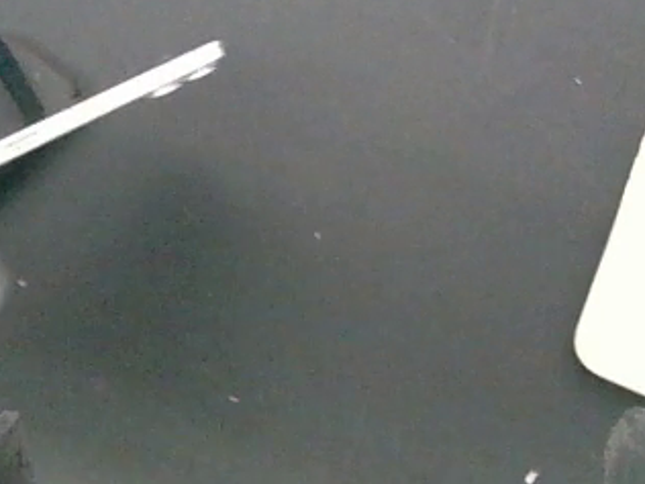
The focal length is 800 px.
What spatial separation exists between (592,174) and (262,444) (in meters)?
0.195

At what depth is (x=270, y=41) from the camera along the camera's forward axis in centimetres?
42.5

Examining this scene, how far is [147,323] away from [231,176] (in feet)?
0.268

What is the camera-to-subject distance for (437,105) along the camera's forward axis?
1.313 ft

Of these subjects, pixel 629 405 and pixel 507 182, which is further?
pixel 507 182

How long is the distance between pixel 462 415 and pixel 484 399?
0.012 m

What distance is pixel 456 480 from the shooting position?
1.058ft

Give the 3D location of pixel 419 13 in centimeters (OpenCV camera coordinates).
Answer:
(5.3, -12.4, 42.8)

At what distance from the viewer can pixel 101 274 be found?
369 mm

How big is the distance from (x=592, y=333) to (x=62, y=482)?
22.8cm

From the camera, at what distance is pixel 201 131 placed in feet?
1.316

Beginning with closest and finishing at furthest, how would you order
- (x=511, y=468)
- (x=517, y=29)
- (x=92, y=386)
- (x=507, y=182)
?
(x=511, y=468) → (x=92, y=386) → (x=507, y=182) → (x=517, y=29)

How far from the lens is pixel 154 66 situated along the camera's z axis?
42.1 centimetres

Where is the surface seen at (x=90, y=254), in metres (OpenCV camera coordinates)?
(-0.109, 0.005, 0.374)

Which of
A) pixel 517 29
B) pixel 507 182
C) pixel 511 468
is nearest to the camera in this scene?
pixel 511 468

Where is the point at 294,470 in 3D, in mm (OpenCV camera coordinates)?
(-11, 91, 328)

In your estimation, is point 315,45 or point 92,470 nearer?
point 92,470

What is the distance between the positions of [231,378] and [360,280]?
71 mm

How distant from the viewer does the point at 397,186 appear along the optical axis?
38.1 cm

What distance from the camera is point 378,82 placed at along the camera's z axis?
40.8 centimetres

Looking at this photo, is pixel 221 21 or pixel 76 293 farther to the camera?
pixel 221 21

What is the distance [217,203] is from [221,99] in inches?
2.43

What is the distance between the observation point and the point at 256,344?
1.152 ft
